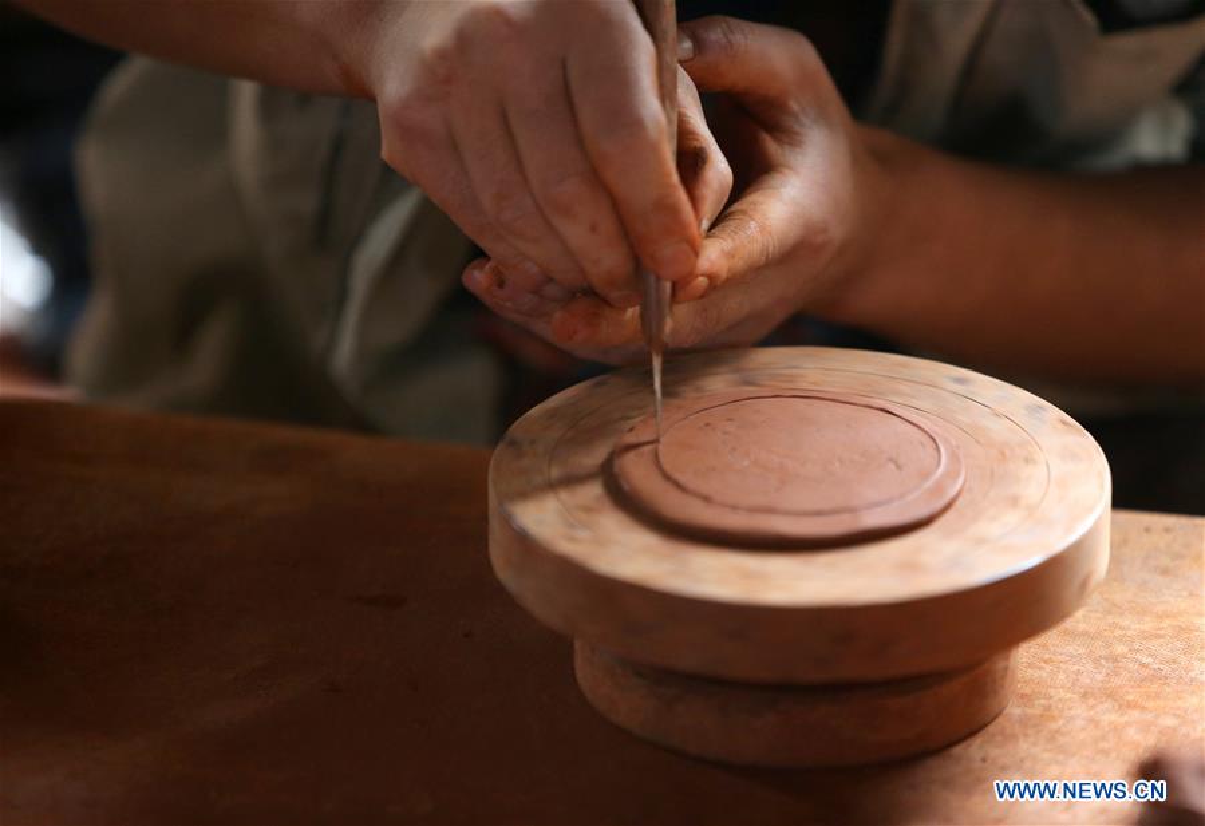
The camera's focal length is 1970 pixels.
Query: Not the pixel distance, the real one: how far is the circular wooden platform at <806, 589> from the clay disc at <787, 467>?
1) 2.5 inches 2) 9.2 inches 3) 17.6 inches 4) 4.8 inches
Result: 1
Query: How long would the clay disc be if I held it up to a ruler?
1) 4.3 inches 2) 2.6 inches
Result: 1
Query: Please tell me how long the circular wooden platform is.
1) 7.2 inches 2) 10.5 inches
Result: 1
